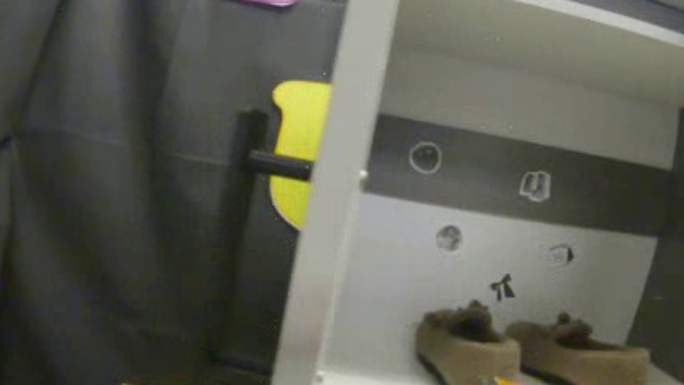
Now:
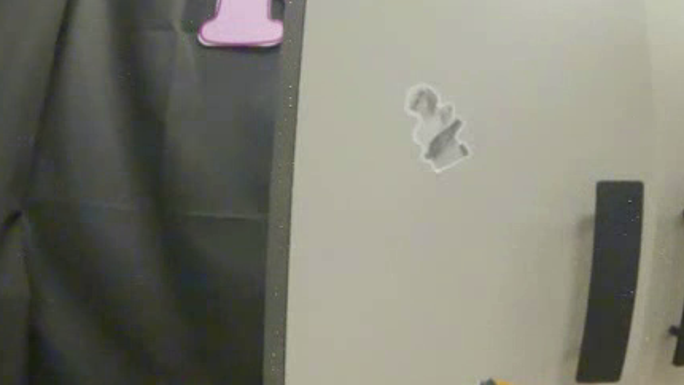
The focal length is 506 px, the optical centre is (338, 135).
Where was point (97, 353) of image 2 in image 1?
[70, 288]
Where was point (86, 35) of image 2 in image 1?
out of view
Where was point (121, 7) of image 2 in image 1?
out of view
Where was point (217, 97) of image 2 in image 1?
[224, 47]
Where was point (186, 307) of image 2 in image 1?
[163, 250]
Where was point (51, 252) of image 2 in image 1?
[35, 183]
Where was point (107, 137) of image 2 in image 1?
[108, 75]
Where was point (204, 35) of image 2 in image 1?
out of view
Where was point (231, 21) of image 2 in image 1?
out of view
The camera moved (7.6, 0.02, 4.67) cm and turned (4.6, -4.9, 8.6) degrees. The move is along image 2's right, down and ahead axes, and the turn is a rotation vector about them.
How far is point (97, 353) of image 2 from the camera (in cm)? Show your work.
Match in image 1: (70, 288)
Lens distortion: too large to triangulate
Depth by eye: about 86.9 cm
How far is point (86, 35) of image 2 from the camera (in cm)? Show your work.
Match in image 1: out of view, so can't triangulate
Depth by eye: about 105.8 cm
